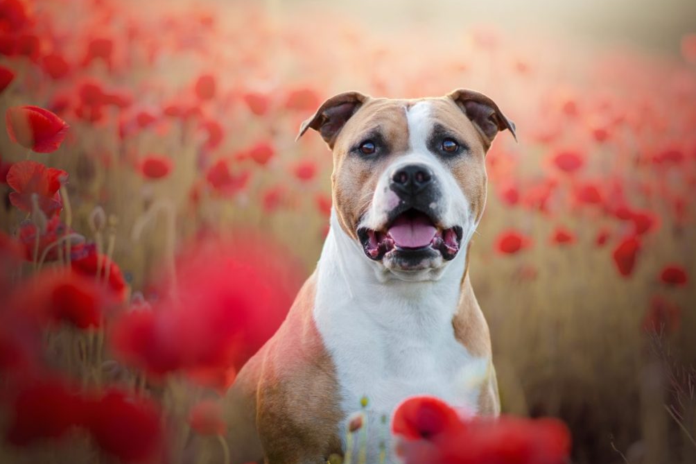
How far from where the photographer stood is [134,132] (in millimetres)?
4424

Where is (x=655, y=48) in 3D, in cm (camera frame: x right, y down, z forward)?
(588, -350, 1366)

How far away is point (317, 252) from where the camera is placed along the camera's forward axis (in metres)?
5.18

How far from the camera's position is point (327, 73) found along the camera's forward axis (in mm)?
6863

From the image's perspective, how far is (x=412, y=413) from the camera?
1.60 meters

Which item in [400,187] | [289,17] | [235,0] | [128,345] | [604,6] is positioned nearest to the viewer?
[128,345]

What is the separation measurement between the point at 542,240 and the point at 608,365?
3.95ft

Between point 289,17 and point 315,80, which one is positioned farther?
point 289,17

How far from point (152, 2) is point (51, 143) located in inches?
241

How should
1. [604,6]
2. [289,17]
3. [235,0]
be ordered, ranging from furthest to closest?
[604,6], [235,0], [289,17]

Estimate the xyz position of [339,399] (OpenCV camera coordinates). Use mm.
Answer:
(-35, 684, 2928)

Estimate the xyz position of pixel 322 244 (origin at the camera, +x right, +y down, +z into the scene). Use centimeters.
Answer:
(-18, 9, 522)

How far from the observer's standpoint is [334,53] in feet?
23.2

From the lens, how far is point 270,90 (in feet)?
16.4

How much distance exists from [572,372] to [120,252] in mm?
2987

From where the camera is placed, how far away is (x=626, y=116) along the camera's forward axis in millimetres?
5585

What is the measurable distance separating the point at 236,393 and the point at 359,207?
1.13 metres

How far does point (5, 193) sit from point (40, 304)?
8.94ft

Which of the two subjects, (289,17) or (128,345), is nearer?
(128,345)

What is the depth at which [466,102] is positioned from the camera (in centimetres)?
361

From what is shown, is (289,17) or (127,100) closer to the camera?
(127,100)

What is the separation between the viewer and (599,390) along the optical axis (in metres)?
4.56

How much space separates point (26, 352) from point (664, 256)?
4866mm
